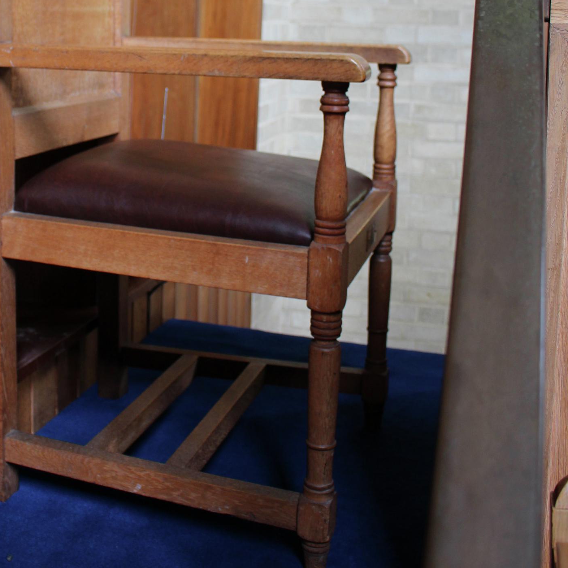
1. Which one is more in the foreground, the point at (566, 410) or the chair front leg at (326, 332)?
The point at (566, 410).
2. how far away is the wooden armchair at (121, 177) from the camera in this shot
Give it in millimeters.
1845 mm.
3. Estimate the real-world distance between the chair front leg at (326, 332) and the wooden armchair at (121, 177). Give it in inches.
14.3 in.
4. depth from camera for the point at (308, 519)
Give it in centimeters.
170.1 cm.
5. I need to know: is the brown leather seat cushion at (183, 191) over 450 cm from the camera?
No.
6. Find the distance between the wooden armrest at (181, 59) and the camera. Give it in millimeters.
1723 mm.
